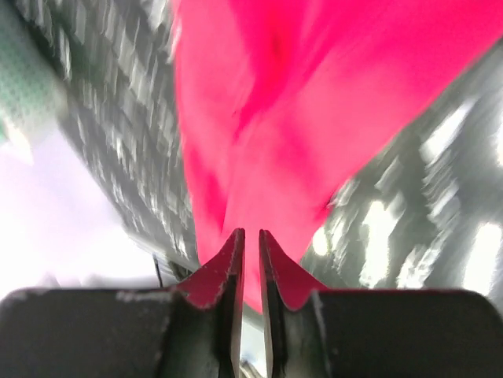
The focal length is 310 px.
Projected onto the approach axis, the distance from the fingertips to the crimson cloth located at [294, 90] comes to 132 mm.
